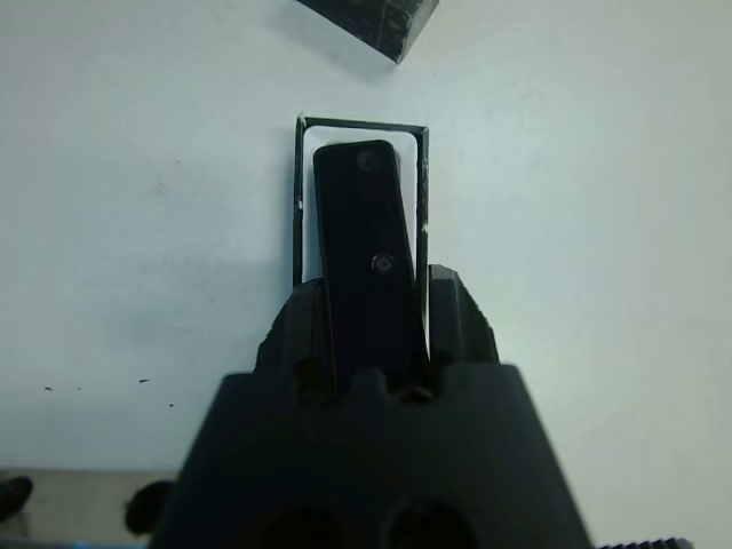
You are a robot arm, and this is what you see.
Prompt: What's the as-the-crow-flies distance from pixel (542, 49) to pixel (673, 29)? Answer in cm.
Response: 7.8

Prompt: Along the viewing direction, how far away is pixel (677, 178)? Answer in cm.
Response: 16.6

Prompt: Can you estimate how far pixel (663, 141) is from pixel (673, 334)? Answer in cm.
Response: 9.6

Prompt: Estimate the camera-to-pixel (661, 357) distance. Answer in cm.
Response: 16.6

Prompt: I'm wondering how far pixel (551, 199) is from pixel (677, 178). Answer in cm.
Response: 7.0

